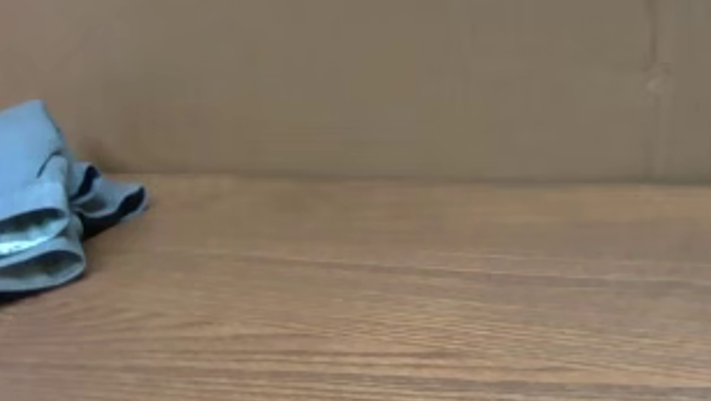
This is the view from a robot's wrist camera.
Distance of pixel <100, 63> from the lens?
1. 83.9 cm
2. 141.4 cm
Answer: 1
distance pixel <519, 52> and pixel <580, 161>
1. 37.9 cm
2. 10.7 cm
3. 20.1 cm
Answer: 2
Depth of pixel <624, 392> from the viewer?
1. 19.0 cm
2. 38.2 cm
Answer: 2
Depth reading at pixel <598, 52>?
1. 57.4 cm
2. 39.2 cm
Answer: 1
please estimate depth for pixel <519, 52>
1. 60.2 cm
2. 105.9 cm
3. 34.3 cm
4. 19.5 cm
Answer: 1
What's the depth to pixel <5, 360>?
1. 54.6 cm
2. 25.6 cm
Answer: 1
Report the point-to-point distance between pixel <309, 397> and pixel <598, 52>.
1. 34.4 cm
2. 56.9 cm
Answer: 1
